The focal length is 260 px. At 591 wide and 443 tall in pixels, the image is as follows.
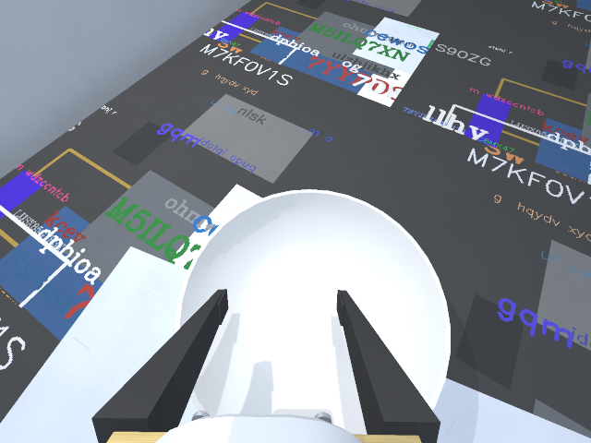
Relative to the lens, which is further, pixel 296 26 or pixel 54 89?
pixel 296 26

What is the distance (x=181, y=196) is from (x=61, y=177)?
0.135 meters

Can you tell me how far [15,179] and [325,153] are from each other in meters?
0.333

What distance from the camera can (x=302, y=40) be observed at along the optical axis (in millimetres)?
396

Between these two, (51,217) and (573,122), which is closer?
(51,217)

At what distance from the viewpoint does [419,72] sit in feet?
1.180

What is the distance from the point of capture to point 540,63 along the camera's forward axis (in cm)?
36.8

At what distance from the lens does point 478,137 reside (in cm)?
30.4

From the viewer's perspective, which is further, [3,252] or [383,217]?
[3,252]

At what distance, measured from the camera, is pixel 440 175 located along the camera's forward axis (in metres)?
0.279

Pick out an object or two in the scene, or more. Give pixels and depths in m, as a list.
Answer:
- bowl [295, 306]: 0.213 m

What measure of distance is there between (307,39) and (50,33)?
12.25 inches

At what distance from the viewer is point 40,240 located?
246 mm

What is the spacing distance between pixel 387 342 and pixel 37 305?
0.284 metres

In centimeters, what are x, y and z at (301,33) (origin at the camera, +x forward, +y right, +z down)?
(40.4, 0.9, -28.9)

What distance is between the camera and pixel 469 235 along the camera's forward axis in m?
0.247

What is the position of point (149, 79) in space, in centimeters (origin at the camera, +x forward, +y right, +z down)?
(35.4, -19.7, -19.1)

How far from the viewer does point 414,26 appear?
1.355 feet
